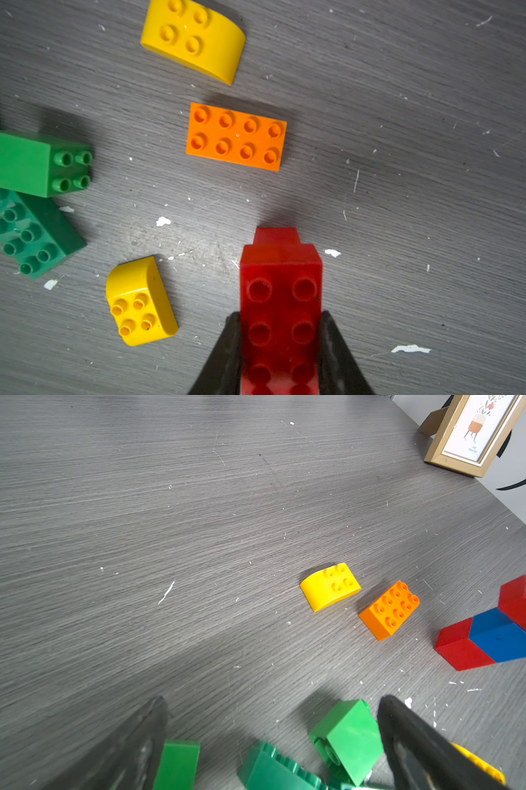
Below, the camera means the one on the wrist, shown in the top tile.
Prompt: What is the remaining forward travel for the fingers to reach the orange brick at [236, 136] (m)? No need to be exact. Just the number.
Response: 0.08

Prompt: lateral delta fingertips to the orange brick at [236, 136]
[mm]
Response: left: 31

